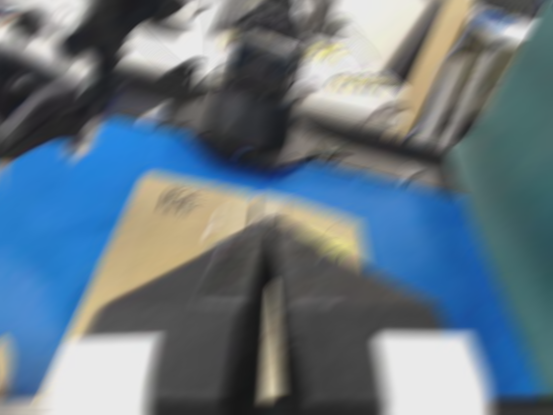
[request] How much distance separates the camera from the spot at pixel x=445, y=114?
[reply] 120.5 in
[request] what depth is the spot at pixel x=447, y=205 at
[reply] 33.5 in
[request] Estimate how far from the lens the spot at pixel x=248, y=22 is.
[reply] 28.1 in
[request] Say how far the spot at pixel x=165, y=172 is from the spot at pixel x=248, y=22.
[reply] 8.6 in
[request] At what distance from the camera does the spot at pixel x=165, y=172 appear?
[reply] 28.6 in
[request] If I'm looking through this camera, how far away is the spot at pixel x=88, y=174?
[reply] 26.7 in
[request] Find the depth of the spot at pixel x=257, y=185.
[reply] 29.8 in
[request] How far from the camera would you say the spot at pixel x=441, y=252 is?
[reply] 28.8 in
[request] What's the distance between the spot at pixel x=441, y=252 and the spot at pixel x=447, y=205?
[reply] 5.6 in
